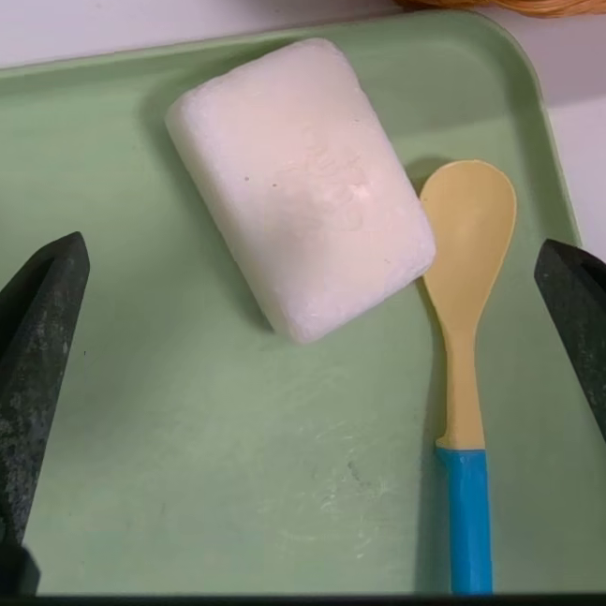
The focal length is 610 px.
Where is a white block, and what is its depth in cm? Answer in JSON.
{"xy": [274, 129], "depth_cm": 18.4}
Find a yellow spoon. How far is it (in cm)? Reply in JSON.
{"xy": [470, 204], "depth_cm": 22.1}
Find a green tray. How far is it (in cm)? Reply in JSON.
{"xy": [241, 478], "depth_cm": 20.1}
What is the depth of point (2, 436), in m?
0.079
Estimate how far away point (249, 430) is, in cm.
20.2
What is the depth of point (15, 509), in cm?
8.3
